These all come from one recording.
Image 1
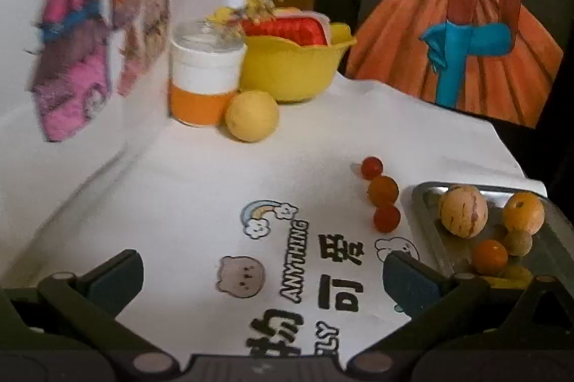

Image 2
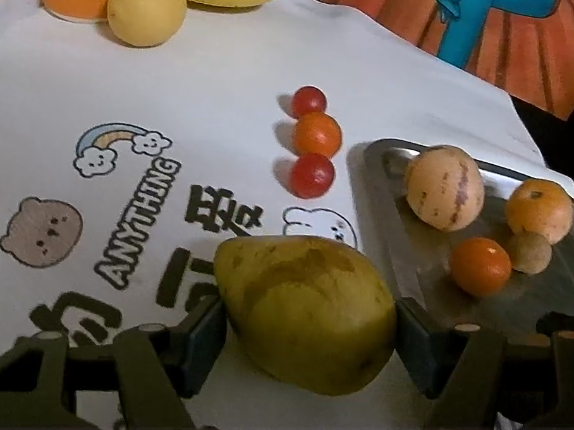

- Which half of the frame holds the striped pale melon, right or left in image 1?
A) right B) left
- A)
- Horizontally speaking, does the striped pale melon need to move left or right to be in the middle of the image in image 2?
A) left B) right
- A)
